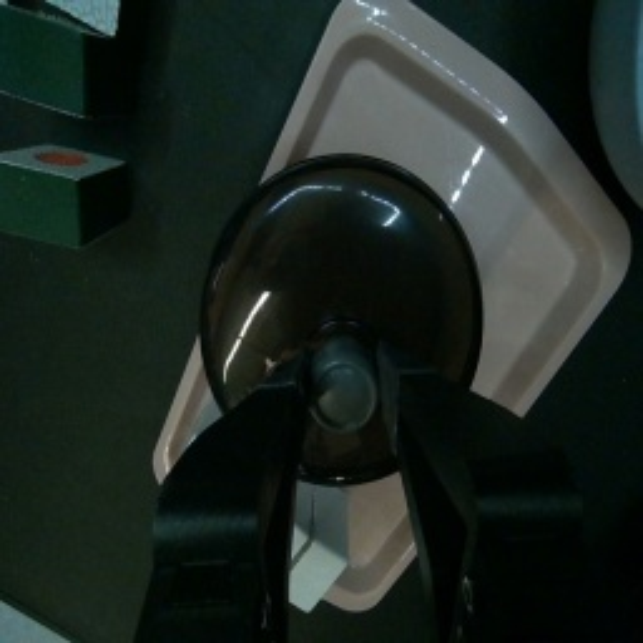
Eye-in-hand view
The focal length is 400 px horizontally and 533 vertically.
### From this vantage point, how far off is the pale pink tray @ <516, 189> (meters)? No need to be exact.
0.16 meters

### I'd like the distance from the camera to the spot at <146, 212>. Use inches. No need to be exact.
7 inches

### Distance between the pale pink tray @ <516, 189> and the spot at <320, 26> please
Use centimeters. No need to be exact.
9 centimeters

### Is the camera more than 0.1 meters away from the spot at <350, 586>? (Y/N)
Y

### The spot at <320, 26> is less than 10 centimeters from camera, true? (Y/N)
N

